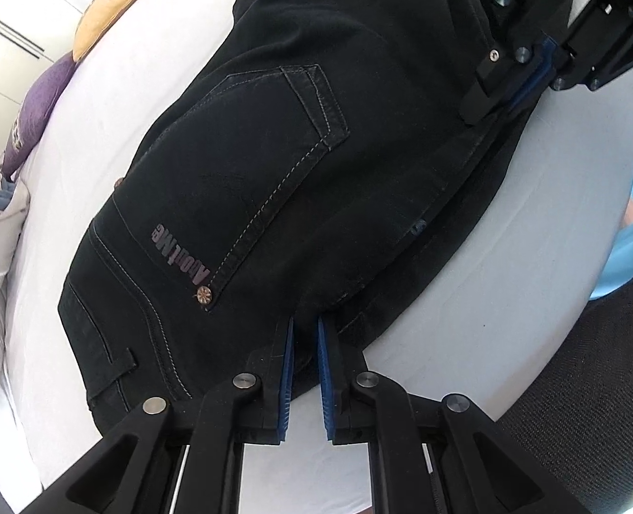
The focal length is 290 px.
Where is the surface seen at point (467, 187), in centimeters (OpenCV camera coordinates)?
(7.9, -3.6, 13.7)

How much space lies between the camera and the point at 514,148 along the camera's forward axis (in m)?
0.133

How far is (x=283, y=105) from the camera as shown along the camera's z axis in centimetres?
15.3

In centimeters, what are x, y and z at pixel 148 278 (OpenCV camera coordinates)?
(-10.3, 1.4, 16.1)

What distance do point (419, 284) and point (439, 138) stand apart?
7.9 centimetres

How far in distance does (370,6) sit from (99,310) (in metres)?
0.289

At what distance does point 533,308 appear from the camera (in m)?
0.131

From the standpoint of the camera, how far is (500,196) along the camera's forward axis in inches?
5.69

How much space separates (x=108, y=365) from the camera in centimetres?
15.3

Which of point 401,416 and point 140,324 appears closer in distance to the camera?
point 401,416

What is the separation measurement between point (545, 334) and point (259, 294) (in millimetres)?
160

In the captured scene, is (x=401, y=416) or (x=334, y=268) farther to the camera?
(x=334, y=268)

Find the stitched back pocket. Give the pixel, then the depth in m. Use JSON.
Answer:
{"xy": [256, 170], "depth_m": 0.152}

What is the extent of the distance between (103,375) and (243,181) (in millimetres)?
162

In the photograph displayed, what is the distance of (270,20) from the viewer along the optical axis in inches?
6.58

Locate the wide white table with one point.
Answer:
(503,298)

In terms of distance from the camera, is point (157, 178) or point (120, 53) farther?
point (120, 53)

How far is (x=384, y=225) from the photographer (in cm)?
13.7

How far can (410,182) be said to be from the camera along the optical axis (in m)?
0.139
